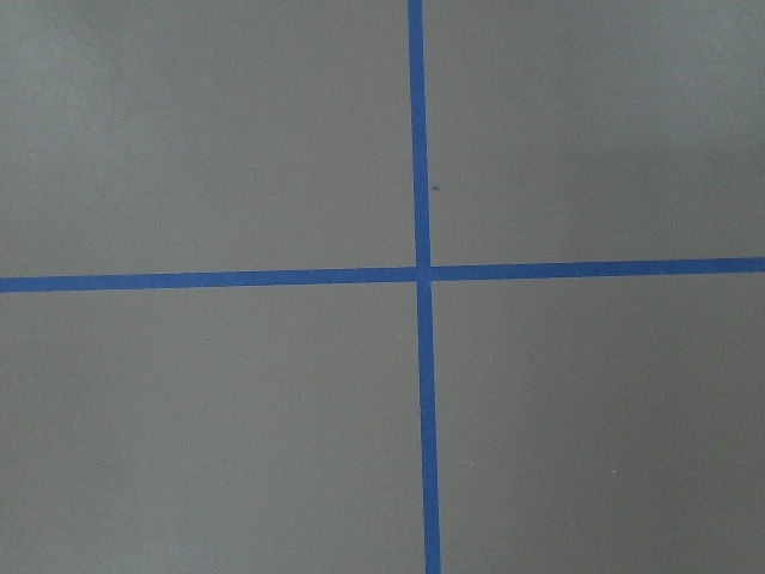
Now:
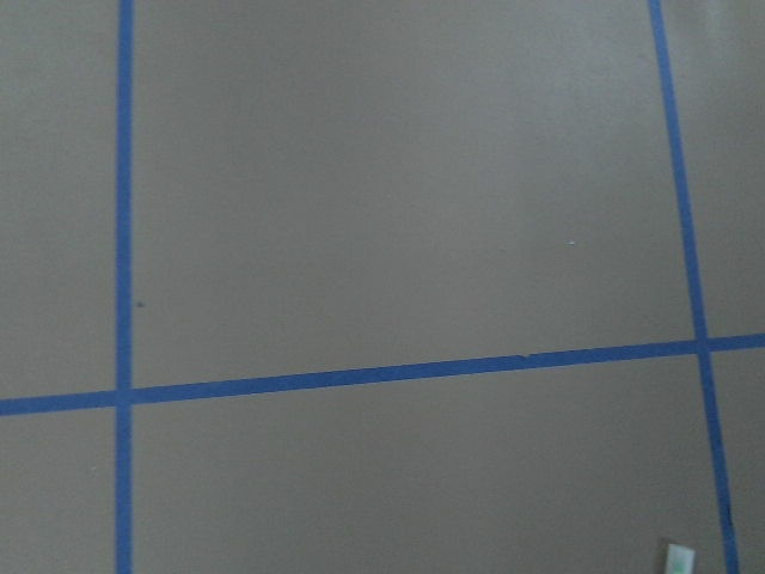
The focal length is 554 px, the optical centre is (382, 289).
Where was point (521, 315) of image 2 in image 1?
out of view
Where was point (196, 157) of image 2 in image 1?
[486, 45]
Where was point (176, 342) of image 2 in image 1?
[470, 224]
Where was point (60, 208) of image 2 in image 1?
[360, 96]
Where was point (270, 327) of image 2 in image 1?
[561, 211]
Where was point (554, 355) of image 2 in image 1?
out of view
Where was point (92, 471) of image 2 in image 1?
[397, 341]
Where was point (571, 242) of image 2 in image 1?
out of view
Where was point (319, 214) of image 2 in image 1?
[608, 101]
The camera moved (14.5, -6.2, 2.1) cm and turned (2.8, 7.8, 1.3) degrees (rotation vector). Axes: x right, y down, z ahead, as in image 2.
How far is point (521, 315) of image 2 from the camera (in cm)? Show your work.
Same point in image 1: out of view, so can't triangulate
Depth ≈ 39.6 cm
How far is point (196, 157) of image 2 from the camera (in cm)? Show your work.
Same point in image 1: (486, 45)
Lens distortion: small
Without the rotation = (486, 45) rotated by (-2.8, -7.8, -1.3) degrees = (403, 79)
Parallax in x = 403 − 196 = 207 px
Pixels from centre = 403 − 382 = 21 px
Depth = (focal length × move right − pixels from centre × move ahead) / parallax = (554 × 14.5 − 21 × 2.1) / 207 = (8033 − 44.1) / 207 = 7988.9 / 207 = 38.6 cm
